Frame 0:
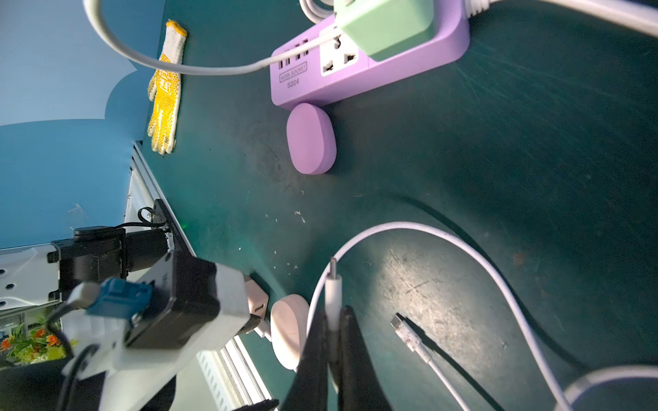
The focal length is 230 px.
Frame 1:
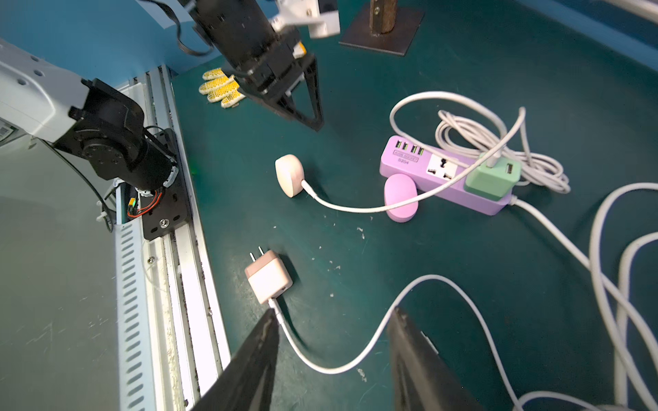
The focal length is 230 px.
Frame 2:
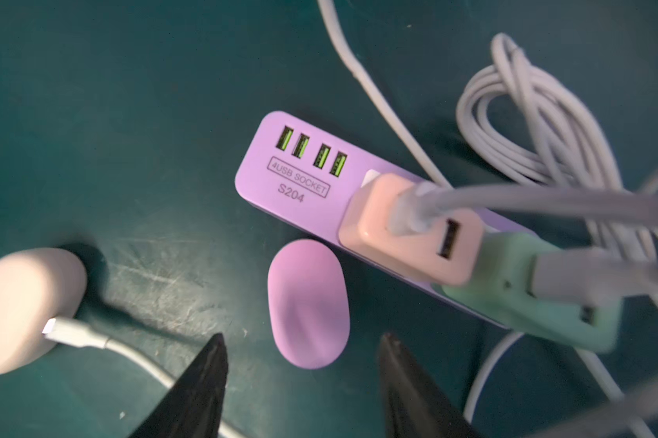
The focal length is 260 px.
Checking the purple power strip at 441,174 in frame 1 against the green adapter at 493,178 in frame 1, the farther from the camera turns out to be the purple power strip.
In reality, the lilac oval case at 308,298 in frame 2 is 0.041 m wide.
